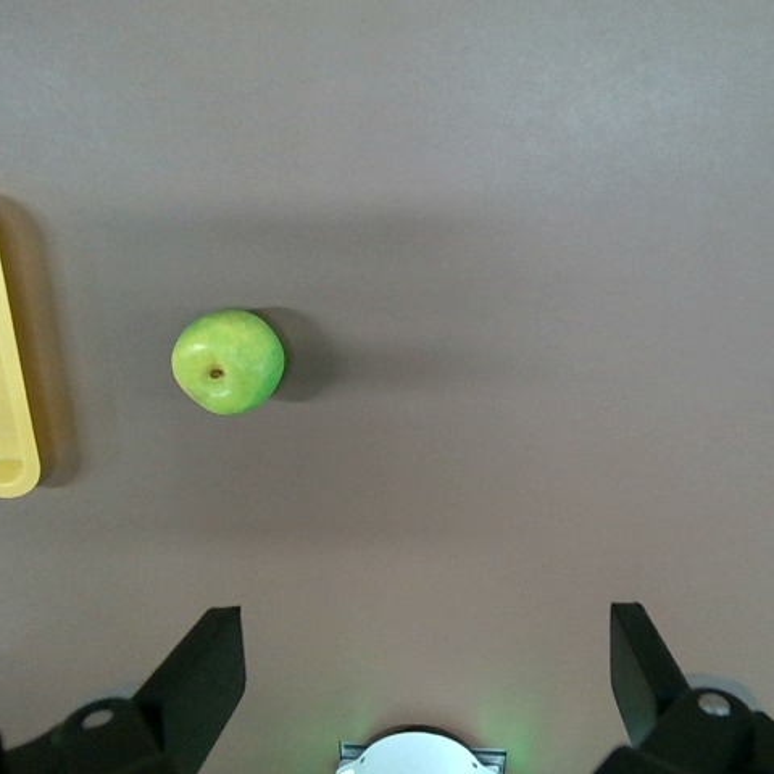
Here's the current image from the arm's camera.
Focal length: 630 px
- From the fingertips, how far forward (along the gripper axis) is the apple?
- ~30.7 centimeters
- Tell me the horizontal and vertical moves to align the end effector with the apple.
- left: 16.3 centimeters; up: 5.0 centimeters
